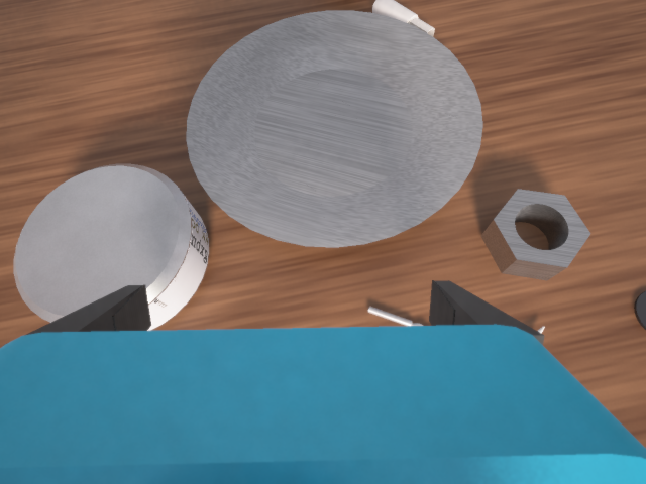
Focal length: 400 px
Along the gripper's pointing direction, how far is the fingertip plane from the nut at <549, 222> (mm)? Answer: ~57 millimetres.
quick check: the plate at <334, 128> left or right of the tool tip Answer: Right.
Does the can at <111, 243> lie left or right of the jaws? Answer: Left.
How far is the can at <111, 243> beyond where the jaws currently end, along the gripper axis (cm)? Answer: ~4 centimetres.
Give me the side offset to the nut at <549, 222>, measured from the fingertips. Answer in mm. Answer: Right 129 millimetres.
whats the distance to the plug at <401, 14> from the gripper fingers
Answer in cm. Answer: ~22 centimetres.
